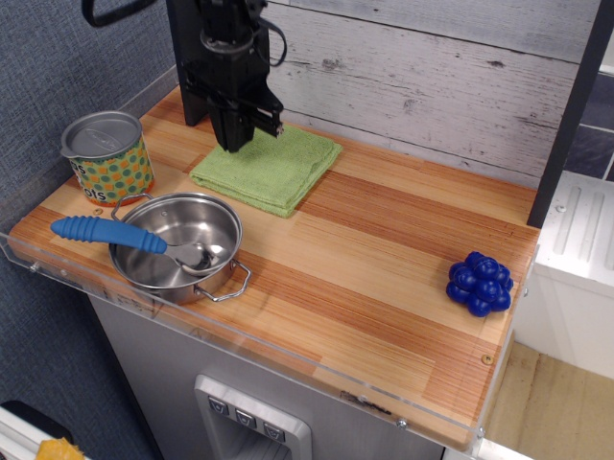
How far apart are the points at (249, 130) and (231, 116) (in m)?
0.036
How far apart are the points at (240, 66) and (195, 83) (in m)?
0.070
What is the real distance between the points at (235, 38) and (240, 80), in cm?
3.8
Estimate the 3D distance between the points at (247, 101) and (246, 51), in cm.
3.9
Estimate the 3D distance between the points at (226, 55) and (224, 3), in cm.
3.8
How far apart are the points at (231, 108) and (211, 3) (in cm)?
9.5
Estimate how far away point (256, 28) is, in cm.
46.1
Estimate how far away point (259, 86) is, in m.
0.483
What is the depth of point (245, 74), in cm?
47.0
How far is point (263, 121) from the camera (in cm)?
48.5
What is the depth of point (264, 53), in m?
0.478
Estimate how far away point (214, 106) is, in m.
0.497
